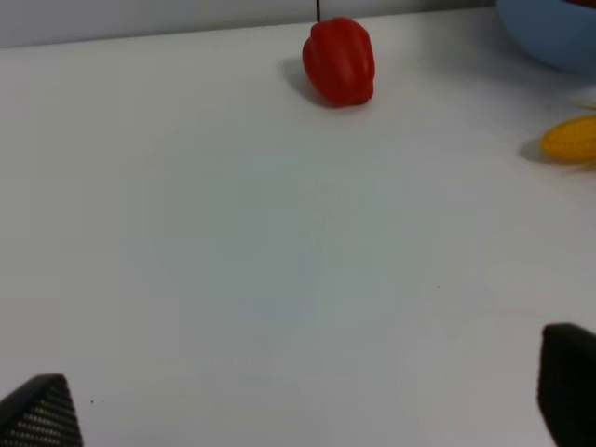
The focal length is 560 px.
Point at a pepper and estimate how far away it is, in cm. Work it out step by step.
Pixel: (338, 61)
Edges: (331, 19), (346, 107)
Apparent size = sqrt((346 - 331)**2 + (107 - 19)**2) = 89 px
Actual size ~ 8.5 cm
Depth = focal length * actual size / apparent size = 560 * 8.5 / 89 = 53.5 cm
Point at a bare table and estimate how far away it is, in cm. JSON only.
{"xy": [232, 233], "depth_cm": 46.0}
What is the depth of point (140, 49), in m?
0.66
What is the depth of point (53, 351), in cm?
39.7
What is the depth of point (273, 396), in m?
0.36
